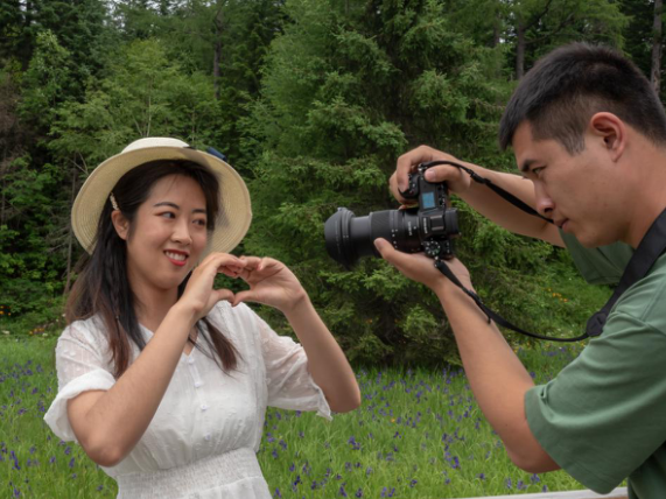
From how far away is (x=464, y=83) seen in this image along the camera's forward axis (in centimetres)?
847

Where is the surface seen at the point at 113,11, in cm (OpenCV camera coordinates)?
(-1104, -1202, 3481)

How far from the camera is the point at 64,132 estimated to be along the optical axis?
793 inches

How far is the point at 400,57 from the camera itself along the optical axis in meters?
8.80

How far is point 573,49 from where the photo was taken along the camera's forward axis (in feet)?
5.23

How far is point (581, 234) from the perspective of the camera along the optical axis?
1515 mm

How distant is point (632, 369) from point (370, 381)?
5821mm

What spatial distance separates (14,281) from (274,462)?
18.8 m

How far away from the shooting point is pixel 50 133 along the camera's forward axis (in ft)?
67.2

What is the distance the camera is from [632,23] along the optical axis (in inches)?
970

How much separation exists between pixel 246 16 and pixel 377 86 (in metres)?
17.3

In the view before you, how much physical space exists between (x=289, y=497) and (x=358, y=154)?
5.90 metres

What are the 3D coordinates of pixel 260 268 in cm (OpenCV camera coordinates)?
(-22, 6, 204)

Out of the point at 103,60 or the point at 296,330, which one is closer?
the point at 296,330

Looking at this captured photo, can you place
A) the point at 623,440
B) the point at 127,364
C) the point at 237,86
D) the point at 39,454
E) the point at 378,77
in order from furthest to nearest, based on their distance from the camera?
the point at 237,86
the point at 378,77
the point at 39,454
the point at 127,364
the point at 623,440

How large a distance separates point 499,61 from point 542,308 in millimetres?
3944

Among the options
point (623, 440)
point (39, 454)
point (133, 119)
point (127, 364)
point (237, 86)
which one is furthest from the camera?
point (237, 86)

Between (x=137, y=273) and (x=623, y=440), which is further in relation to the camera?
(x=137, y=273)

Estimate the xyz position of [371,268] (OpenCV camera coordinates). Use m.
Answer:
(0.47, 0.24, 8.38)

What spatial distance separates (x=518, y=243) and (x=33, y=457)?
6140 millimetres

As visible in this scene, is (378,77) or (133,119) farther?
(133,119)

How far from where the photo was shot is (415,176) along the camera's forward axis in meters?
1.94

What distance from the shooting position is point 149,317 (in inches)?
84.7
